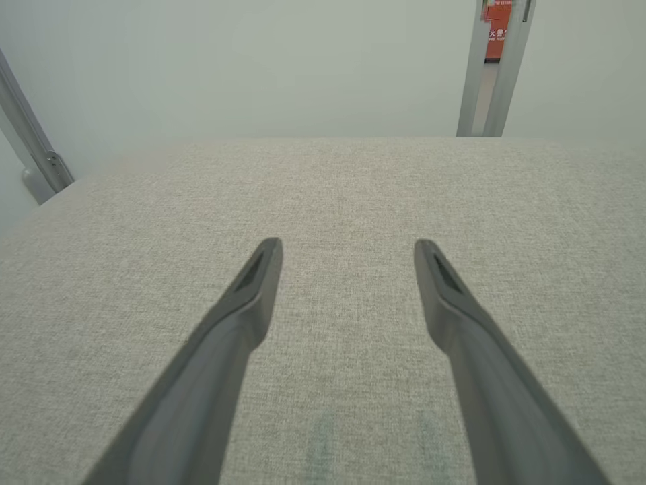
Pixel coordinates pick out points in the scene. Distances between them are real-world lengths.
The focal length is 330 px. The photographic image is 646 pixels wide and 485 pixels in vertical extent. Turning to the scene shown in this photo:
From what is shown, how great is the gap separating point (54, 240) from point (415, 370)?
1.042ft

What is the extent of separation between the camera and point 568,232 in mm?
231

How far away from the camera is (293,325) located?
0.655 ft

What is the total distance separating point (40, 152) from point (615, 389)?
101.6 centimetres

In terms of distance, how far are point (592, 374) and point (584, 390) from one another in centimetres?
1.1

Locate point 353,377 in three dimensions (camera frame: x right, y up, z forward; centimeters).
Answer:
(1.6, -7.1, 17.3)

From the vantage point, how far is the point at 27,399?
18.2 cm

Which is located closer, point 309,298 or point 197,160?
point 309,298

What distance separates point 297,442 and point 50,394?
0.142 m

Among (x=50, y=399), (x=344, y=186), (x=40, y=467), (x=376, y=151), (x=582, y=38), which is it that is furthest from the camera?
(x=582, y=38)

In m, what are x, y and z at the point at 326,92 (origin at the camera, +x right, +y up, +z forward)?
(0.008, 0.298, 0.637)

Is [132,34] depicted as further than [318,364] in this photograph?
Yes

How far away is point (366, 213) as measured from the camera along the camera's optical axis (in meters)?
0.272

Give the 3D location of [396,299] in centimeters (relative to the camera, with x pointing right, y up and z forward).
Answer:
(4.7, -3.5, 20.5)

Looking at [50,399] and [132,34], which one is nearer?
[50,399]

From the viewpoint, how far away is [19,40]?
62.0cm

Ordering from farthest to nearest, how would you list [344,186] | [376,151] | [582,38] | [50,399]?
[582,38], [376,151], [344,186], [50,399]

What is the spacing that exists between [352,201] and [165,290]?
16.2cm

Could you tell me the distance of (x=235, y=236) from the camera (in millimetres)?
266

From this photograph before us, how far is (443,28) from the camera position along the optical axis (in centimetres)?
54.5

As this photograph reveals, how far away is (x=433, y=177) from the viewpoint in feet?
1.016

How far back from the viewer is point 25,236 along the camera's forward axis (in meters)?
0.308

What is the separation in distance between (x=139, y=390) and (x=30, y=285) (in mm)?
147
